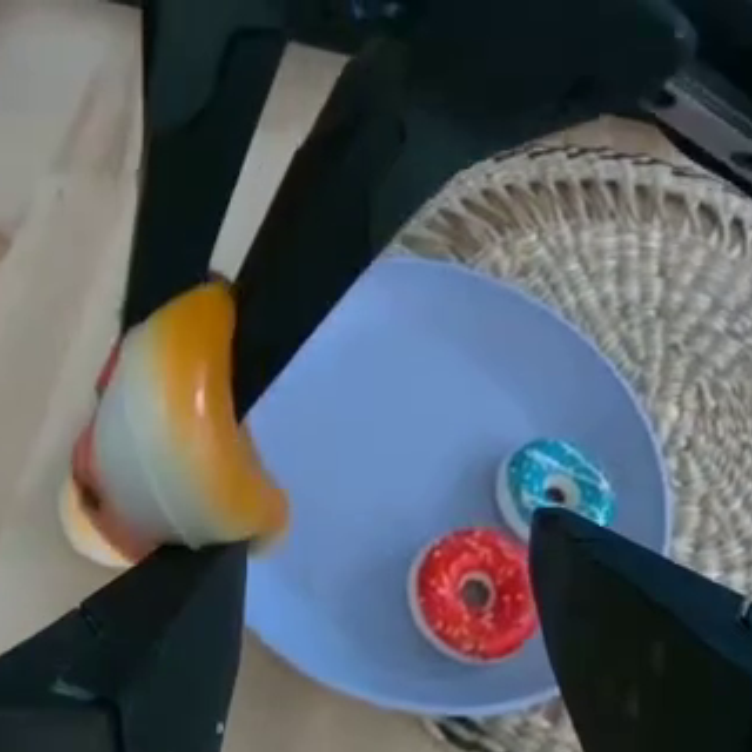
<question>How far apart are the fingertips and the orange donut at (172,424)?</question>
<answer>about 4.1 cm</answer>
